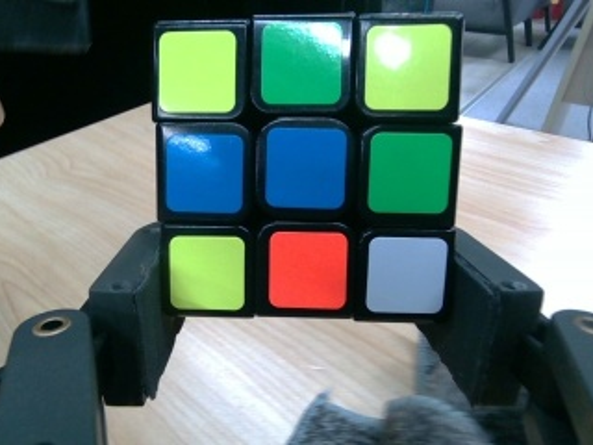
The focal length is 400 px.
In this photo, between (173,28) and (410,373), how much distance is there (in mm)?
203

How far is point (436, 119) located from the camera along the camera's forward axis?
0.077 meters

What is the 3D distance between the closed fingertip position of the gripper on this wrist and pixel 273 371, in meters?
0.128

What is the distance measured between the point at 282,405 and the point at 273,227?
6.03 inches

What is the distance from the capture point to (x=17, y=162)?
1.384ft

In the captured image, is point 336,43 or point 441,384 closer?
point 336,43

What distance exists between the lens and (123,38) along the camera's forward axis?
1063mm

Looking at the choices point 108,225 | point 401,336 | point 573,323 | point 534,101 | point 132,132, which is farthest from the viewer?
point 534,101

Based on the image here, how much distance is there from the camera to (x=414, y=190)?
79mm

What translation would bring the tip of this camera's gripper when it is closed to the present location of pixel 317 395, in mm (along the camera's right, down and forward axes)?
(11, 82, 93)

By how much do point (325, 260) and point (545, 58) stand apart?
6.206 feet

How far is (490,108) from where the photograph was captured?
7.022ft

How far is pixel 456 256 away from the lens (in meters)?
0.083

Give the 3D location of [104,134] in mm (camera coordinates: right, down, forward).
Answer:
(-237, -109, 479)

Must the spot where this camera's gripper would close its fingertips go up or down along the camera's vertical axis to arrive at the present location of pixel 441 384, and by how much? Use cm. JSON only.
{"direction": "down", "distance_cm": 7.4}

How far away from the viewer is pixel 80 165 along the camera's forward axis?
412 millimetres

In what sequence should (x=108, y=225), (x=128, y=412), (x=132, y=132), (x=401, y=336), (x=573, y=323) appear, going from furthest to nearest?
(x=132, y=132), (x=108, y=225), (x=401, y=336), (x=128, y=412), (x=573, y=323)

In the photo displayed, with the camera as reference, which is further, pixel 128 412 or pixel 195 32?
pixel 128 412

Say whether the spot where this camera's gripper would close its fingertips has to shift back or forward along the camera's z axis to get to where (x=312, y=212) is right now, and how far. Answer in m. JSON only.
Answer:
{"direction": "back", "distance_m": 0.034}

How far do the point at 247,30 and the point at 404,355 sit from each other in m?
0.200

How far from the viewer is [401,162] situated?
0.254 ft

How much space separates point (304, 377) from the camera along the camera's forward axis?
0.704 feet

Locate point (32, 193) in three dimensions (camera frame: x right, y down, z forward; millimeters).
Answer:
(-256, -28, 369)

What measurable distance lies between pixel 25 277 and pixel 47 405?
0.928 ft

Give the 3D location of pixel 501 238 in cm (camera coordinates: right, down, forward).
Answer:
(15.0, 1.2, 31.0)

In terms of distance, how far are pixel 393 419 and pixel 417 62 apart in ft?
0.540

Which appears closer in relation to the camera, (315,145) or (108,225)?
(315,145)
